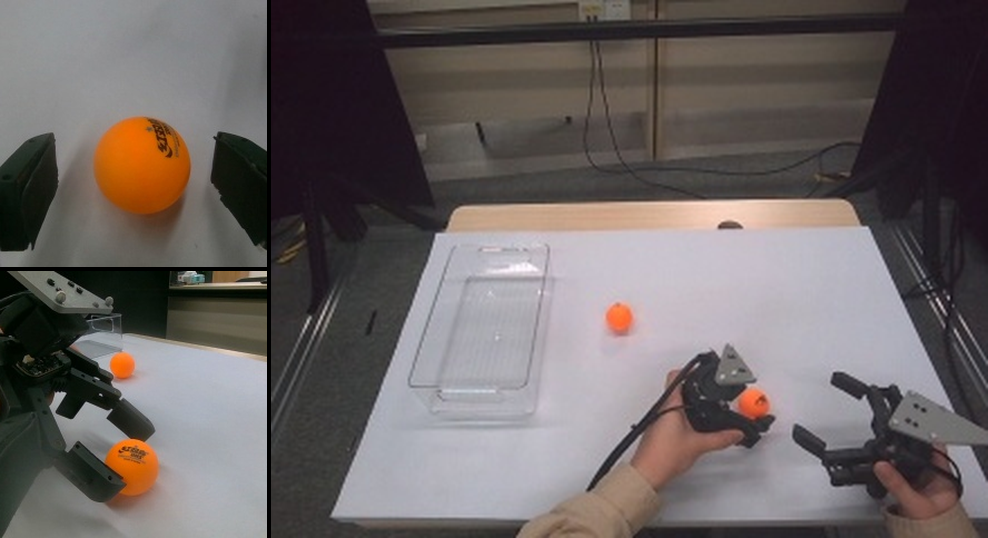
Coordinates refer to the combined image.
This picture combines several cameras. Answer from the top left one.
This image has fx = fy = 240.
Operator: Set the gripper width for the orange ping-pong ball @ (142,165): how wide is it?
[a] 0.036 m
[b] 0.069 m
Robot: a
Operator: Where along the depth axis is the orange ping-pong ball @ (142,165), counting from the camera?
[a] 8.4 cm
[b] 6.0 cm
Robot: a
